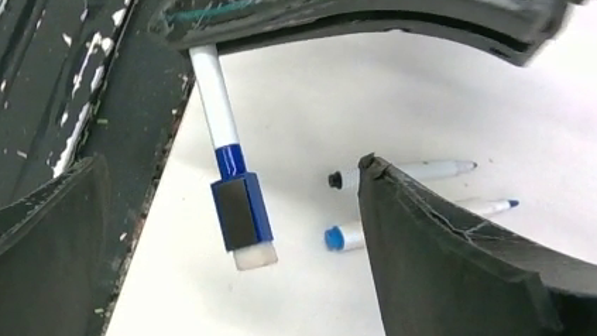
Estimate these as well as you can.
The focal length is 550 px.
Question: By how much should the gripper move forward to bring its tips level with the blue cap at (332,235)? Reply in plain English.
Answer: The blue cap at (332,235) lies ahead of the gripper tips, along the gripper axis, by 1.7 inches.

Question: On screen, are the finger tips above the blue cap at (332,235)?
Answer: Yes.

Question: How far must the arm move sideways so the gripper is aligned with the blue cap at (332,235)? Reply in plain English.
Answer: In the left-right direction, the blue cap at (332,235) is displaced from the claw by 2.0 inches right.

